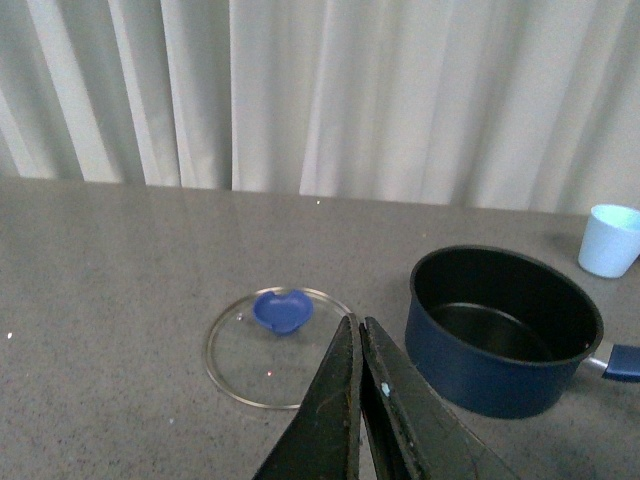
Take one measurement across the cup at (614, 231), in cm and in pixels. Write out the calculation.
Physical span ≈ 10.5 cm
Edge pixels: (603, 276), (621, 206)
Span in the image = √((621 − 603)² + (276 − 206)²) = 72 px
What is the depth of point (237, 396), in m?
0.36
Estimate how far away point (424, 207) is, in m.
0.73
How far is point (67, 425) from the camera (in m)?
0.34
